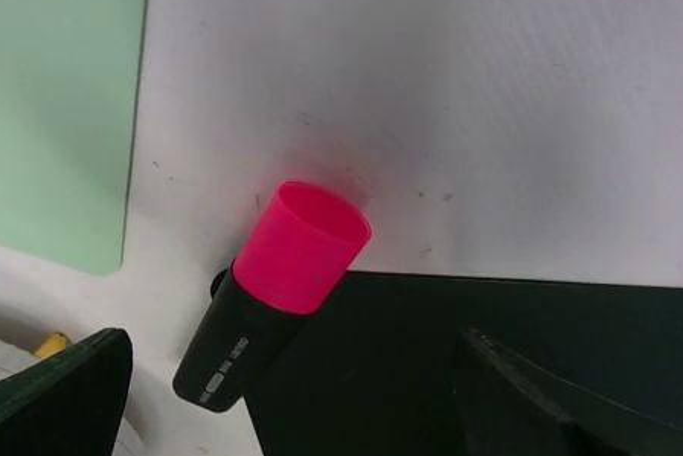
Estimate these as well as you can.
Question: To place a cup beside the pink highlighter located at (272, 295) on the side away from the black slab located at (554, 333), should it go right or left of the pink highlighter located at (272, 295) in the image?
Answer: left

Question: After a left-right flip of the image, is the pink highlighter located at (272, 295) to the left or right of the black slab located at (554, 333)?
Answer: right

